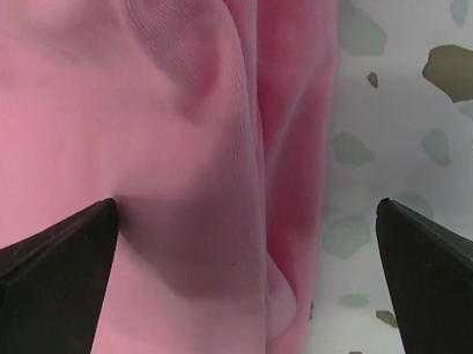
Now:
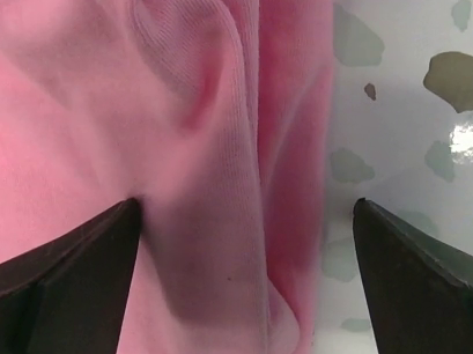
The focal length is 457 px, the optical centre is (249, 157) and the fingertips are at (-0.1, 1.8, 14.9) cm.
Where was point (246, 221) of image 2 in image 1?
[246, 205]
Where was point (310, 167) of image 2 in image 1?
[313, 150]
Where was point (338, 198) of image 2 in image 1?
[340, 179]
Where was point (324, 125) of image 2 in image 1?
[326, 111]
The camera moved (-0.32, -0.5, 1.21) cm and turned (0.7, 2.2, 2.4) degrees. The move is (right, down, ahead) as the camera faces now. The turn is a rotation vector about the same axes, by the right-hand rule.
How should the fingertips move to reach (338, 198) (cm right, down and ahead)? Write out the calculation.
In image 1: (340, 179)
Lens distortion: small
With the camera's turn undone = (340, 179) rotated by (-0.7, -2.2, -2.4) degrees = (323, 181)
Shift in y = 181 − 198 = -17 px
Pixels from centre = 181 − 157 = 24 px
Depth = (focal length × move down − pixels from centre × move ahead) ÷ shift = (457 × (-0.5) − 24 × 1.21) ÷ (-17) = (-228.5 − 29.04) ÷ (-17) = -257.54 ÷ (-17) = 15.1 cm
Right of the camera = (x − centre x) × depth ÷ focal length = (338 − 249) × 15.1 ÷ 457 = 2.9 cm
Down from the camera = (y − centre y) × depth ÷ focal length = (198 − 157) × 15.1 ÷ 457 = 1.4 cm
Offset = (right, down, depth) − fingertips = (2.9, 1.4, 15.1) − (-0.1, 1.8, 14.9) = (3.0, -0.4, 0.2) cm
If I closed now, would that point be between the fingertips? maybe
